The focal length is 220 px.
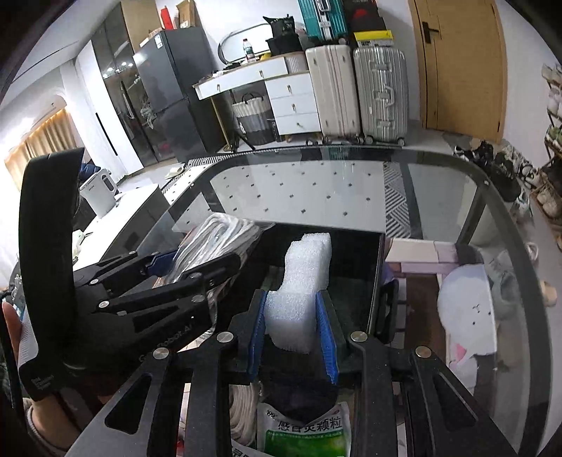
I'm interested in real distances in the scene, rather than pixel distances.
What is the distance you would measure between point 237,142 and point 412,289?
2161 mm

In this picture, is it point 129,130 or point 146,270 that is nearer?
point 146,270

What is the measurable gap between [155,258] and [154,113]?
8.081 ft

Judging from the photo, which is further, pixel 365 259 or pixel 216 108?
pixel 216 108

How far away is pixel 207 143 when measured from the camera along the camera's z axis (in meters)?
1.80

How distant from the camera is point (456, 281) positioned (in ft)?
0.61

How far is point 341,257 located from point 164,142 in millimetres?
2558

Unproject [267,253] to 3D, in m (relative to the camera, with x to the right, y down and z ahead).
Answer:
(-0.025, 0.011, 0.218)

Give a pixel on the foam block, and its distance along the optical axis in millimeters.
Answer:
(301, 284), 123 millimeters

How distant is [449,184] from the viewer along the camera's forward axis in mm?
321

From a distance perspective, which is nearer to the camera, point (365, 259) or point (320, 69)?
point (365, 259)

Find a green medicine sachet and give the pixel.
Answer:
(309, 432)

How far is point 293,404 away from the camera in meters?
0.15

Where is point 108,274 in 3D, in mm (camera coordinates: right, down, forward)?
(-134, 23, 114)

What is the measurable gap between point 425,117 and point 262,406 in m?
2.16

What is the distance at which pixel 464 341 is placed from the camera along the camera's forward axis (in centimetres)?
14.2

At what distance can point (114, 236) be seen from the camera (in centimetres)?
62.3

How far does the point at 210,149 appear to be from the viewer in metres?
1.86

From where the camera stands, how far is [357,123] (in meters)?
1.31
